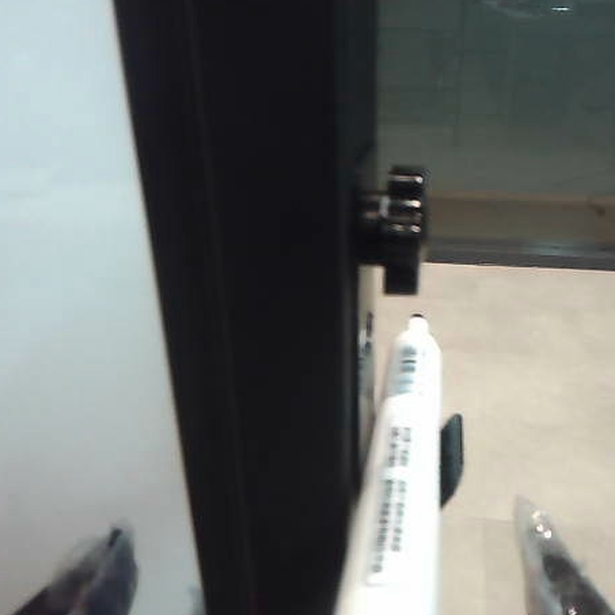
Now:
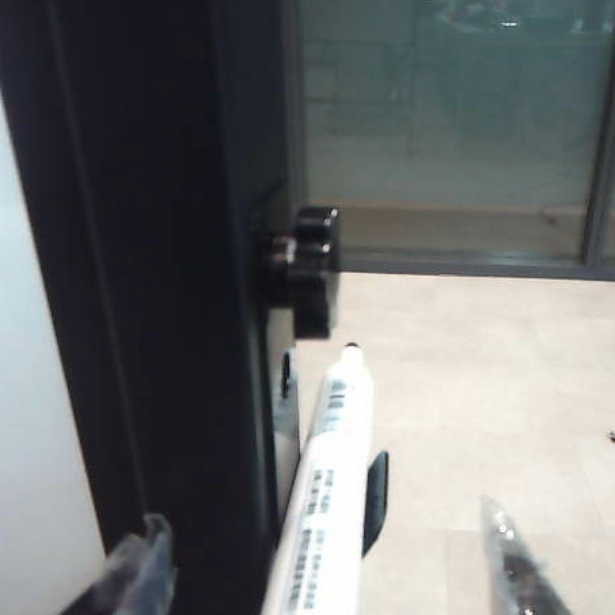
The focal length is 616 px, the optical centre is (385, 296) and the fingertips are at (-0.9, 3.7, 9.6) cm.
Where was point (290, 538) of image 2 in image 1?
[372, 487]
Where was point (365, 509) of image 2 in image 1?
[441, 466]
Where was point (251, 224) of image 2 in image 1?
[352, 179]
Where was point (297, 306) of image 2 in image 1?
[388, 262]
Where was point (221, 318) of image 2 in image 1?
[321, 269]
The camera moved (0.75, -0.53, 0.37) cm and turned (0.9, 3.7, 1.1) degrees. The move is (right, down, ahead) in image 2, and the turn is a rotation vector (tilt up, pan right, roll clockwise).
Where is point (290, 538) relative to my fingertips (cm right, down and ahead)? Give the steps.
Same point in image 1: (372, 487)
Lens distortion: small
Corrected for the turn = (372, 487) rotated by (-0.9, -3.7, -1.1) degrees = (336, 499)
Shift in x = 336 - 290 = 46 px
Pixels from centre = 336 - 385 = -49 px
Depth = (focal length · move right - pixels from centre · move ahead) / shift = (616 · 0.75 - (-49) · 0.37) / 46 = (462 - (-18.13)) / 46 = 480.13 / 46 = 10.4 cm
Right of the camera = (x - centre x) · depth / focal length = (290 - 385) · 10.4 / 616 = -1.6 cm
Down from the camera = (y - centre y) · depth / focal length = (538 - 296) · 10.4 / 616 = 4.1 cm
From the fingertips = (right, down, depth) - fingertips = (-1.6, 4.1, 10.4) - (-0.9, 3.7, 9.6) = (-0.7, 0.4, 0.8) cm
Between the fingers? maybe
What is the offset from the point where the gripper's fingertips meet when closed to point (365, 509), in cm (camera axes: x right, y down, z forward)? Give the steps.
Same point in image 1: (441, 466)
Lens distortion: small
Corrected for the turn = (441, 466) rotated by (-0.9, -3.7, -1.1) degrees = (405, 475)
Shift in x = 405 - 365 = 40 px
Pixels from centre = 405 - 385 = 20 px
Depth = (focal length · move right - pixels from centre · move ahead) / shift = (616 · 0.75 - 20 · 0.37) / 40 = (462 - 7.4) / 40 = 454.6 / 40 = 11.4 cm
Right of the camera = (x - centre x) · depth / focal length = (365 - 385) · 11.4 / 616 = -0.4 cm
Down from the camera = (y - centre y) · depth / focal length = (509 - 296) · 11.4 / 616 = 3.9 cm
From the fingertips = (right, down, depth) - fingertips = (-0.4, 3.9, 11.4) - (-0.9, 3.7, 9.6) = (0.5, 0.2, 1.8) cm
Between the fingers? maybe
